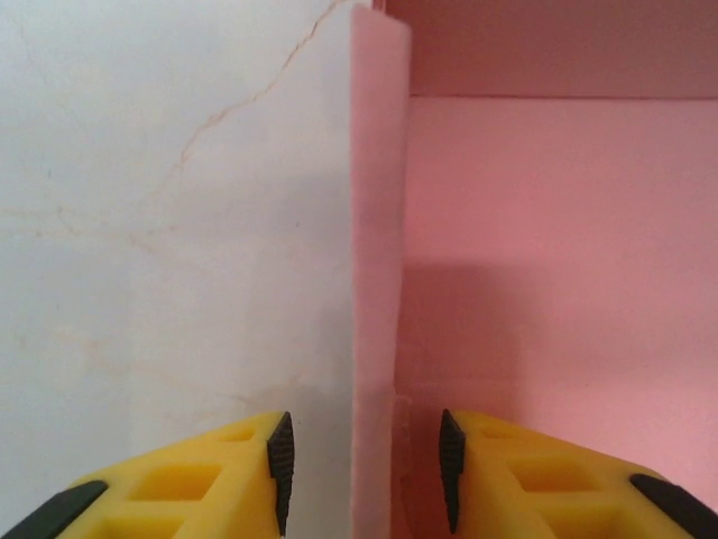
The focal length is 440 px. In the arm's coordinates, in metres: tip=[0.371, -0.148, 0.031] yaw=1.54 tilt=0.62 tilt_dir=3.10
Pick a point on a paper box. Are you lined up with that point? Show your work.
Paper box: pixel (534, 139)
Where the gripper would land if it went straight down: (366, 421)
Offset right in the picture ~ 0.045 m
Offset up in the picture ~ 0.070 m
Picture right, in the arm's axes = (cos(yaw), sin(yaw)) = (cos(1.54), sin(1.54)) = (0.031, 1.000)
Picture up, in the arm's axes = (-sin(yaw), cos(yaw)) = (-1.000, 0.031)
Move = offset right * picture right + offset up * picture up = 0.045 * (0.031, 1.000) + 0.070 * (-1.000, 0.031) = (-0.069, 0.047) m
Goal = tip + move = (0.371, -0.148) + (-0.069, 0.047) = (0.302, -0.101) m
Distance to move = sqrt((-0.069)**2 + 0.047**2) = 0.083 m
Lined up (within 0.02 m)? 0.083 >= 0.02, so no
